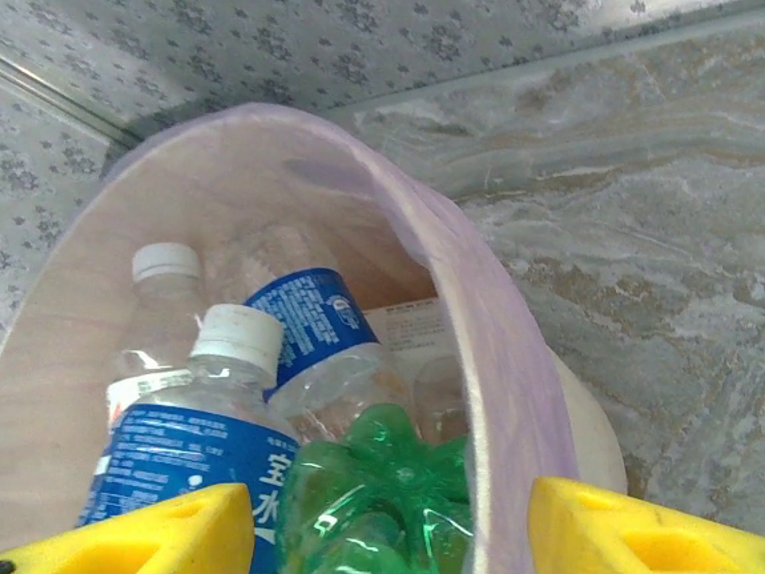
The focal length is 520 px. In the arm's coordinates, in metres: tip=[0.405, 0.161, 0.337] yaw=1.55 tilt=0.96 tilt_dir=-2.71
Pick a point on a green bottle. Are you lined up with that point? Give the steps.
Green bottle: at (375, 520)
Spot straight below the gripper: (474, 507)
Error right in the image ≈ -0.019 m
Error up in the image ≈ -0.002 m
Image right, in the arm's axes = (cos(yaw), sin(yaw)) = (cos(1.55), sin(1.55)) = (0.021, 1.000)
Image up, in the arm's axes = (-sin(yaw), cos(yaw)) = (-1.000, 0.021)
Move = error right · image right + error up · image up = -0.019 · (0.021, 1.000) + (-0.002) · (-1.000, 0.021) = (0.002, -0.019) m
Target = tip + move = (0.405, 0.161) + (0.002, -0.019) = (0.407, 0.142) m
Length of the move = √(0.002² + (-0.019)²) = 0.019 m
Lined up (within 0.02 m)? 0.019 < 0.02, so yes
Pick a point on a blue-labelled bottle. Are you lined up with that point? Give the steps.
Blue-labelled bottle: at (204, 433)
Spot straight below the gripper: (474, 507)
Error right in the image ≈ -0.075 m
Error up in the image ≈ 0.022 m
Image right, in the arm's axes = (cos(yaw), sin(yaw)) = (cos(1.55), sin(1.55)) = (0.021, 1.000)
Image up, in the arm's axes = (-sin(yaw), cos(yaw)) = (-1.000, 0.021)
Move = error right · image right + error up · image up = -0.075 · (0.021, 1.000) + 0.022 · (-1.000, 0.021) = (-0.024, -0.075) m
Target = tip + move = (0.405, 0.161) + (-0.024, -0.075) = (0.381, 0.086) m
Length of the move = √((-0.024)² + (-0.075)²) = 0.079 m
Lined up (within 0.02 m)? 0.079 ≥ 0.02, so no
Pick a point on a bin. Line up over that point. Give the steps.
Bin: at (254, 161)
Spot straight below the gripper: (474, 507)
Error right in the image ≈ -0.082 m
Error up in the image ≈ 0.132 m
Image right, in the arm's axes = (cos(yaw), sin(yaw)) = (cos(1.55), sin(1.55)) = (0.021, 1.000)
Image up, in the arm's axes = (-sin(yaw), cos(yaw)) = (-1.000, 0.021)
Move = error right · image right + error up · image up = -0.082 · (0.021, 1.000) + 0.132 · (-1.000, 0.021) = (-0.134, -0.079) m
Target = tip + move = (0.405, 0.161) + (-0.134, -0.079) = (0.271, 0.082) m
Length of the move = √((-0.134)² + (-0.079)²) = 0.156 m
Lined up before the move (within 0.02 m)? 0.156 ≥ 0.02, so no
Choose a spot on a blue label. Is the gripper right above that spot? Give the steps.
Blue label: at (313, 304)
Spot straight below the gripper: (474, 507)
Error right in the image ≈ -0.079 m
Error up in the image ≈ 0.081 m
Image right, in the arm's axes = (cos(yaw), sin(yaw)) = (cos(1.55), sin(1.55)) = (0.021, 1.000)
Image up, in the arm's axes = (-sin(yaw), cos(yaw)) = (-1.000, 0.021)
Move = error right · image right + error up · image up = -0.079 · (0.021, 1.000) + 0.081 · (-1.000, 0.021) = (-0.083, -0.077) m
Target = tip + move = (0.405, 0.161) + (-0.083, -0.077) = (0.322, 0.084) m
Length of the move = √((-0.083)² + (-0.077)²) = 0.113 m
Lined up (within 0.02 m)? 0.113 ≥ 0.02, so no
